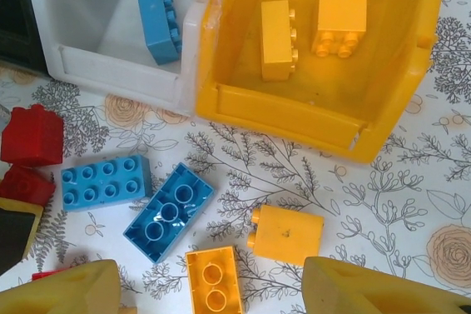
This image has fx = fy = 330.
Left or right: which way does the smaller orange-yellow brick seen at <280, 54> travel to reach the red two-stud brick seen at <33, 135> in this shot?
left

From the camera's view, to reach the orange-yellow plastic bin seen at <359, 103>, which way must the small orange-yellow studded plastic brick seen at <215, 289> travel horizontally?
right

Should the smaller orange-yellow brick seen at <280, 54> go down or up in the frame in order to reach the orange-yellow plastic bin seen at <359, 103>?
down

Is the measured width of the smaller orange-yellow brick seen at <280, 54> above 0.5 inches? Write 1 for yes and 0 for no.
1

